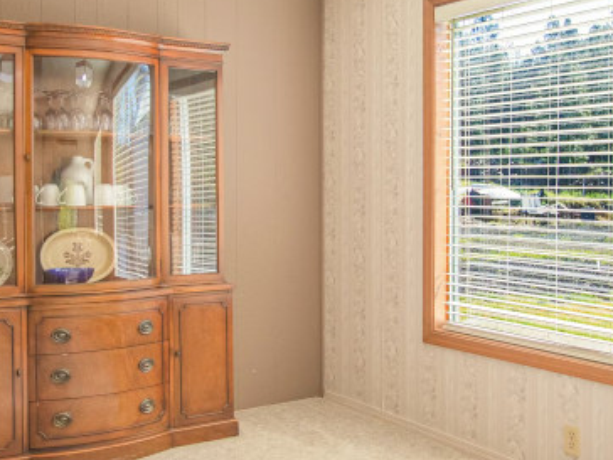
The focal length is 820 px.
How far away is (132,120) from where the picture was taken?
13.0 ft

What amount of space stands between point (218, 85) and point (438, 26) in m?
1.18

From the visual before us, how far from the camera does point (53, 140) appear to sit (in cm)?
381

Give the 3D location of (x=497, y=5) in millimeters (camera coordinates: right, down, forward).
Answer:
(896, -1056, 3798)

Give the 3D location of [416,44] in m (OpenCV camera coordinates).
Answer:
(0.58, -0.98, 4.25)

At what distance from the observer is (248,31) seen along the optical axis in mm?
4692

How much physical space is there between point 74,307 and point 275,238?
4.70 ft

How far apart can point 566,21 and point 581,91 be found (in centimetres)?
33

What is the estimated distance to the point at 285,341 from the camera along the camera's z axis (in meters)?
4.93

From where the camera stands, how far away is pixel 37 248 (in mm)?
3773

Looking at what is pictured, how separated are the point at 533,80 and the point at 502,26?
1.09 ft

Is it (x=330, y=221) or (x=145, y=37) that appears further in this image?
(x=330, y=221)

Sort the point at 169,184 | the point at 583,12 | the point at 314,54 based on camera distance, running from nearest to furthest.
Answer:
the point at 583,12 → the point at 169,184 → the point at 314,54

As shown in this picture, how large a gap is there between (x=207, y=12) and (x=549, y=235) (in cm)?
225

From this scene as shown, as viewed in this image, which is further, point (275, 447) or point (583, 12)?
point (275, 447)

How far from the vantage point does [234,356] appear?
471 cm

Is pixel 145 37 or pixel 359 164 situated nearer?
pixel 145 37

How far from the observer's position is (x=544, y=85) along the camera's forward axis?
363 cm

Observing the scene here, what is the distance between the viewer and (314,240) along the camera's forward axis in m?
5.01

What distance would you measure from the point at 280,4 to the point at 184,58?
96 cm

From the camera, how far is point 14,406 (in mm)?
3685

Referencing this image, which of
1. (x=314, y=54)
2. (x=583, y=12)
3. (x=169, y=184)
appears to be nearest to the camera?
(x=583, y=12)

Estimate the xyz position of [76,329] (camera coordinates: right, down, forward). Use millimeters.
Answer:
(-1062, 453, 3786)
